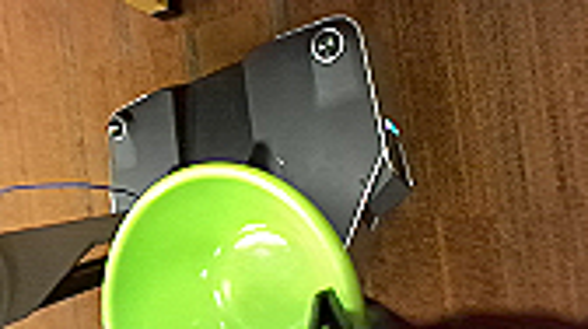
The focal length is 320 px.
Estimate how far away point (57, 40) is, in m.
1.31
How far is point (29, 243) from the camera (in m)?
0.36
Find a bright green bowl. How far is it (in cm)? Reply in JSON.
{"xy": [229, 253], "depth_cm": 17.3}
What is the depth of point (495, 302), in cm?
69.8
